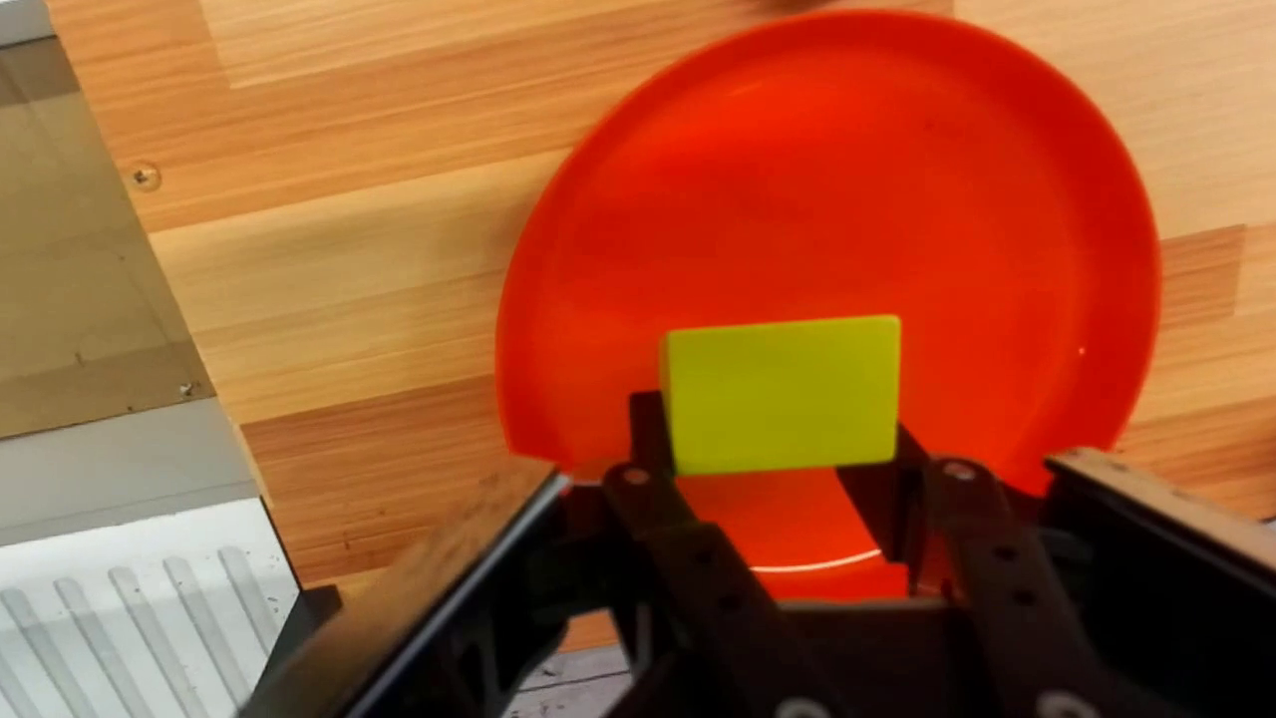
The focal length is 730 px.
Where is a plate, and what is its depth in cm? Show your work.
Position in the image: (998, 221)
Opposite edges: (524, 229), (1158, 262)
Span in pixels = sqrt((1158 - 524)^2 + (262 - 229)^2) = 635 px
Physical span: about 17.2 cm
Distance = focal length * physical span / span in pixels = 730 * 17.2 / 635 = 19.8 cm
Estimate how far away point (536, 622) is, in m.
0.118
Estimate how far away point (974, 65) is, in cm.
18.5
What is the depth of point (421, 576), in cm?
9.8
